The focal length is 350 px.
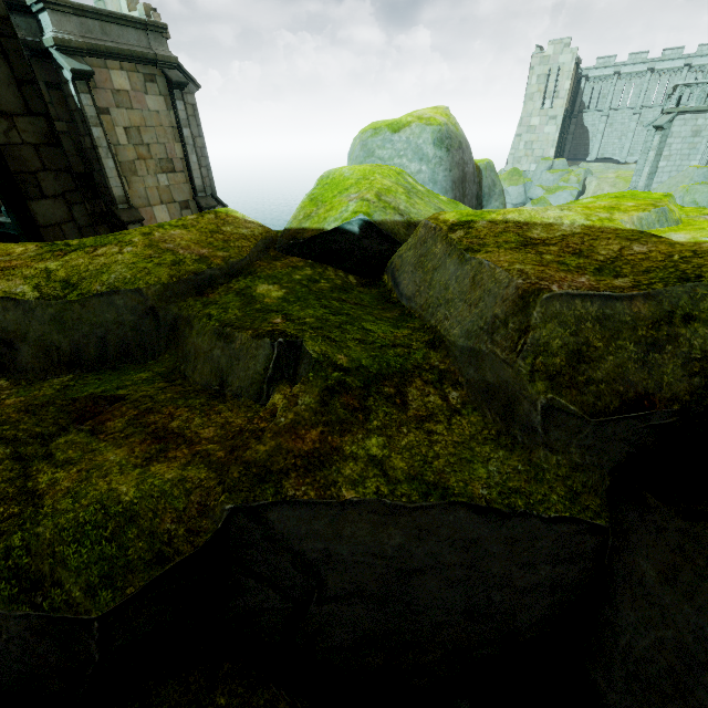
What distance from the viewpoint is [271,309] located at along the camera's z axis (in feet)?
8.38

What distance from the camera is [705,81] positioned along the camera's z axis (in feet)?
70.8

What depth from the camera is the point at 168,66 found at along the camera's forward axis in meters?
14.3

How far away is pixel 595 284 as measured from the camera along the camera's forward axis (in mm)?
1622

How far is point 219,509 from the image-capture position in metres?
1.44

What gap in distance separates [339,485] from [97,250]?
9.48 ft

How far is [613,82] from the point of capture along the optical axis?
158 feet

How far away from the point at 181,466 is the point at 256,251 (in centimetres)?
233

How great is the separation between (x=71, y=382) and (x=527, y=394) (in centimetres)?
287

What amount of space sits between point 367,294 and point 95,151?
50.3 ft

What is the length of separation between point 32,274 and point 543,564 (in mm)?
3713

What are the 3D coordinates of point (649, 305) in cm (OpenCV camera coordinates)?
(128, -21, 154)

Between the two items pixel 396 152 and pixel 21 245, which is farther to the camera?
pixel 396 152

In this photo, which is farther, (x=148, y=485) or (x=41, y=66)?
(x=41, y=66)

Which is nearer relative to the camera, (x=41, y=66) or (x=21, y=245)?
(x=21, y=245)

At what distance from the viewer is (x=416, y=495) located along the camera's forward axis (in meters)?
1.47

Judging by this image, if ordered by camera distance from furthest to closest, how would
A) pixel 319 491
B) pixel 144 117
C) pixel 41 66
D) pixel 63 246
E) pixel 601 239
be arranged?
pixel 144 117
pixel 41 66
pixel 63 246
pixel 601 239
pixel 319 491

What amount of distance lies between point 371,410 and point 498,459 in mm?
619

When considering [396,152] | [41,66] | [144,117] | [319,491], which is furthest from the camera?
[144,117]

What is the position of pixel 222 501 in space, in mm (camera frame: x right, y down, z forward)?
(-527, 594, 1424)

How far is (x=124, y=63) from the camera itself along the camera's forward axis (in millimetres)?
13102

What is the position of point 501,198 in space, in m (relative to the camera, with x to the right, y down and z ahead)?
(3.39, -3.57, 8.12)

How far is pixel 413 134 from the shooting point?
6.51 meters
